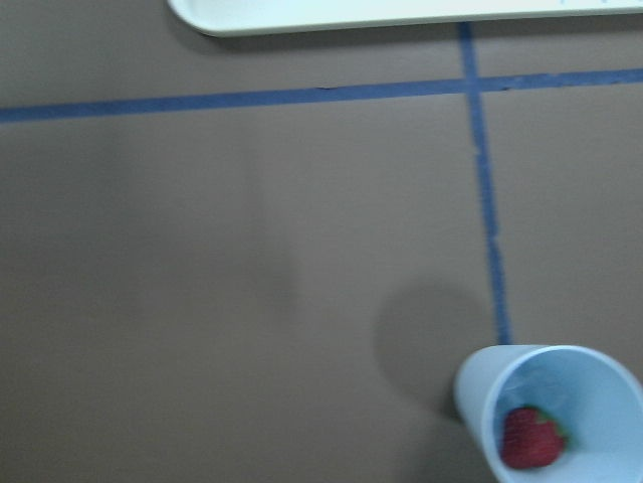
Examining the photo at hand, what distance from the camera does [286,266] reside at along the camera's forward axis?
0.980 ft

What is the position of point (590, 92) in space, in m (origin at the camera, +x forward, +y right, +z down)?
(0.310, 0.179, -0.101)

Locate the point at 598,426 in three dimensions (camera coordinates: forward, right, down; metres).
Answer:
(0.241, 0.143, 0.094)

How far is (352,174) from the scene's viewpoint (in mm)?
304

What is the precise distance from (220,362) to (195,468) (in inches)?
2.58

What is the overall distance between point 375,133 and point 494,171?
0.269 ft

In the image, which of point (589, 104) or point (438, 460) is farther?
point (589, 104)

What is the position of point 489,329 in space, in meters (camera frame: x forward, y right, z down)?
(0.296, 0.106, 0.054)

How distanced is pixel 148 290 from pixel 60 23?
0.619 feet

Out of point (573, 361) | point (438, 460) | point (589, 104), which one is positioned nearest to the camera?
point (573, 361)

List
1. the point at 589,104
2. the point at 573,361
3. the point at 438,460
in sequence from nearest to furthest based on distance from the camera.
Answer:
the point at 573,361 → the point at 438,460 → the point at 589,104

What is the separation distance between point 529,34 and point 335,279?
210 mm

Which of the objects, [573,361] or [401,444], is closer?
[573,361]

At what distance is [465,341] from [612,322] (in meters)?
0.095

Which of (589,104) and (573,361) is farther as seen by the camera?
(589,104)

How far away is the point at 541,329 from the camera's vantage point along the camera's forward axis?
0.297 meters

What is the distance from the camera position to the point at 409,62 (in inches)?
12.24

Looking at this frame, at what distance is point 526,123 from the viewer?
12.13 inches

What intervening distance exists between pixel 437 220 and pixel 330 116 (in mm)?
98

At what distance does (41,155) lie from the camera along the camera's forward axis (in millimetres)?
303

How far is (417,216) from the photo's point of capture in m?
0.302

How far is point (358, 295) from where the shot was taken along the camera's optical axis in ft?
0.976

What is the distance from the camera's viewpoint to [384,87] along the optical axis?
1.015 ft
